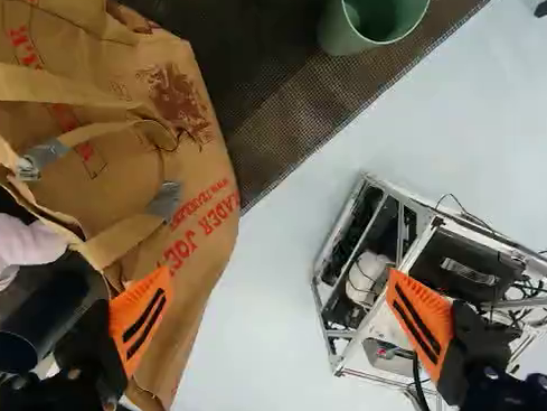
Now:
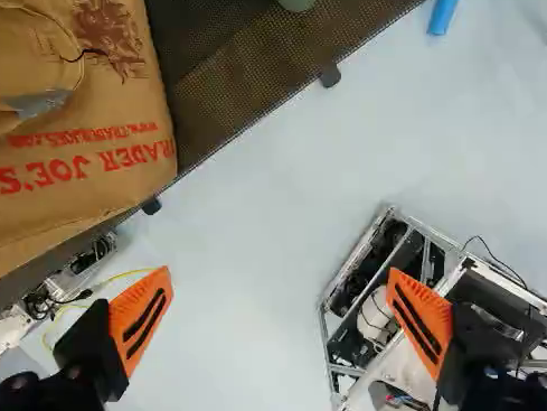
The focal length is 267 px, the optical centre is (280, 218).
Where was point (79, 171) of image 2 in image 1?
[192, 244]
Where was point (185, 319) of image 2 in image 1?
[218, 319]
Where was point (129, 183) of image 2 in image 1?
[222, 240]
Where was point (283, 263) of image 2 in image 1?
[305, 255]
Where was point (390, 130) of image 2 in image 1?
[394, 117]
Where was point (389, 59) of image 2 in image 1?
hidden
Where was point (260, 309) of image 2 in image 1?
[287, 299]
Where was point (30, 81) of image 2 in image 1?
[148, 179]
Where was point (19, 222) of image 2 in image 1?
[181, 308]
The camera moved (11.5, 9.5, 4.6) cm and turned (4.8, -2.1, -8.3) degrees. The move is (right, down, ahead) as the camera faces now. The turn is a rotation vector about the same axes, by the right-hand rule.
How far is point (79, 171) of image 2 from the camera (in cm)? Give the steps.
In image 1: (192, 244)
Lens distortion: small
Corrected for the turn = (192, 244) rotated by (-4.8, 2.1, 8.3) degrees = (197, 254)
Shift in x = 197 - 79 = 118 px
Pixels from centre = 197 - 280 = -83 px
Depth = (focal length · move right - pixels from centre · move ahead) / shift = (267 · 11.5 - (-83) · 4.6) / 118 = (3070.5 - (-381.8)) / 118 = 3452.3 / 118 = 29.3 cm
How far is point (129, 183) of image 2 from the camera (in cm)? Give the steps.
In image 1: (222, 240)
Lens distortion: small
Corrected for the turn = (222, 240) rotated by (-4.8, 2.1, 8.3) degrees = (227, 254)
Shift in x = 227 - 129 = 98 px
Pixels from centre = 227 - 280 = -53 px
Depth = (focal length · move right - pixels from centre · move ahead) / shift = (267 · 11.5 - (-53) · 4.6) / 98 = (3070.5 - (-243.8)) / 98 = 3314.3 / 98 = 33.8 cm
